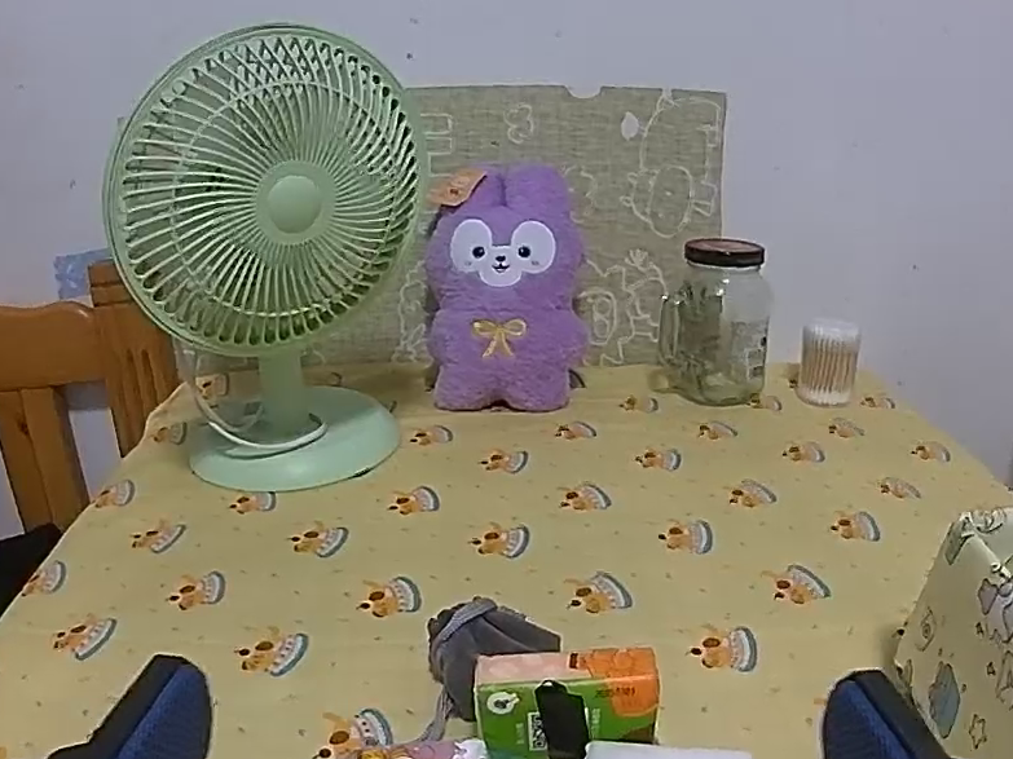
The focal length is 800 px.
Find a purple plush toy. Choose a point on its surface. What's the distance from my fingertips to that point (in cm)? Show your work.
Where the fingertips would meet: at (511, 651), depth ≈ 13.1 cm
Purple plush toy: at (506, 254), depth ≈ 67.1 cm
Forward = object depth - fingertip depth = 67.1 - 13.1 = 54.0 cm
Right of the fingertips ≈ -0.5 cm
Down from the fingertips ≈ -19.7 cm
Straight-line distance = √(forward² + right² + down²) = √(54.0² + (-0.5)² + (-19.7)²) = 57.5 cm
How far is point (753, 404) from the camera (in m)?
0.707
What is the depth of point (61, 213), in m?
0.692
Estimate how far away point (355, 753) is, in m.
0.330
